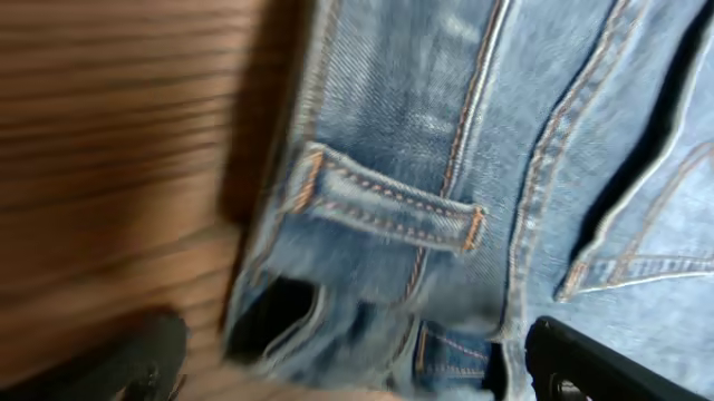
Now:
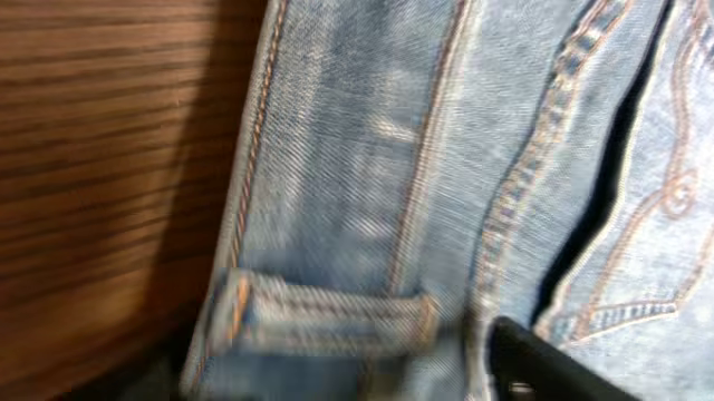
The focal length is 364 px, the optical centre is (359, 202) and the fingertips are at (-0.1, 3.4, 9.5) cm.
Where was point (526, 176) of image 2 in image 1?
[581, 99]
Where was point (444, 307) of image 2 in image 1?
[492, 220]
